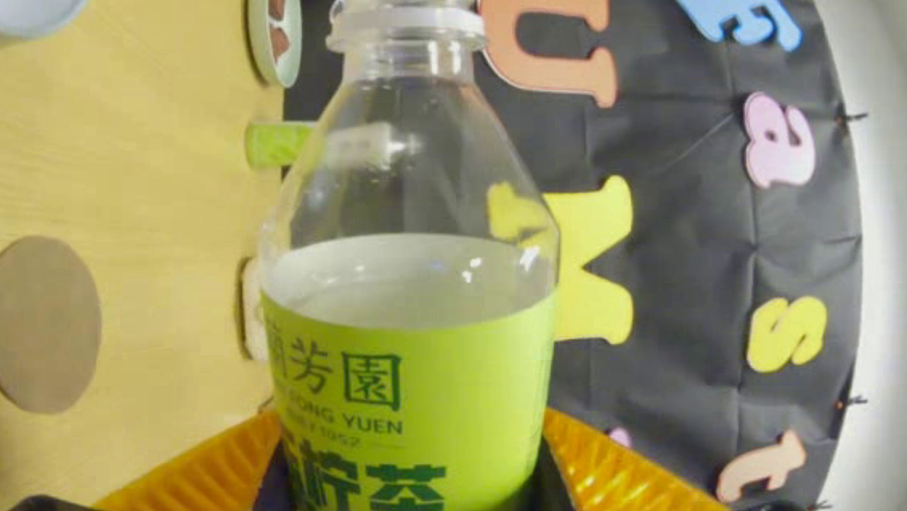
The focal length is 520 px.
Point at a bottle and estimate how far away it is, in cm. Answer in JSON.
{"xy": [408, 230], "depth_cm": 9.0}
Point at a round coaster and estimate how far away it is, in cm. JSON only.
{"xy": [37, 299], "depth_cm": 22.5}
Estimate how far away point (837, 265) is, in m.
0.947
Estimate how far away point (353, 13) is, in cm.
10.2
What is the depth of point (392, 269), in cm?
8.8
